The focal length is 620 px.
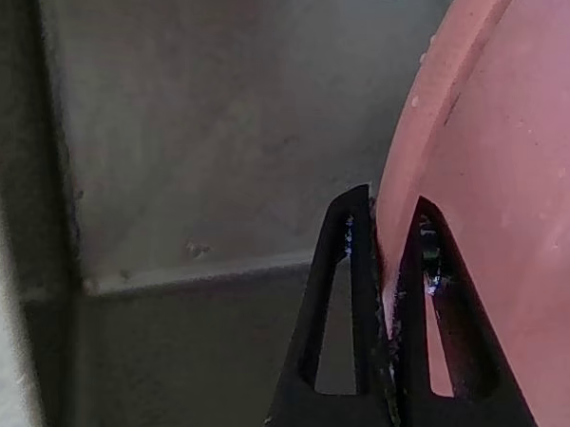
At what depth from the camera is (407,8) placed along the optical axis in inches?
18.21

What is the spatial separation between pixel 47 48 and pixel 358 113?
225mm

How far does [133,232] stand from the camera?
17.96 inches

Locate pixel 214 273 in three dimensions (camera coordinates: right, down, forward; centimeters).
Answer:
(-5.4, 4.6, 47.8)

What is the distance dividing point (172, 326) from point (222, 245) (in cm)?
8.5

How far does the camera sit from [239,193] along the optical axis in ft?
1.56

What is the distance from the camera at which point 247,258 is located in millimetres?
488

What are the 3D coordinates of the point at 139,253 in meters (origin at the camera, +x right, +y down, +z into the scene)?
(-0.106, 0.029, 0.458)

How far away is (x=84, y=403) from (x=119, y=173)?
0.17 meters

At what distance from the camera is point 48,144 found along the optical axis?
413 millimetres

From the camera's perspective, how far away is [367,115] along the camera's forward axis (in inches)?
19.29

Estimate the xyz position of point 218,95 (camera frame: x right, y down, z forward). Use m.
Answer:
(-0.047, -0.084, 0.446)

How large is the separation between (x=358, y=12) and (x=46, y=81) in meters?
0.22

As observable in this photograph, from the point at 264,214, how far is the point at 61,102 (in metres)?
0.17

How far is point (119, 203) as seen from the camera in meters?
0.45

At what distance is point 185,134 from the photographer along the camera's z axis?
1.480ft

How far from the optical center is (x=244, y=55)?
0.44 m

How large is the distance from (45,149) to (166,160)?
3.23 inches
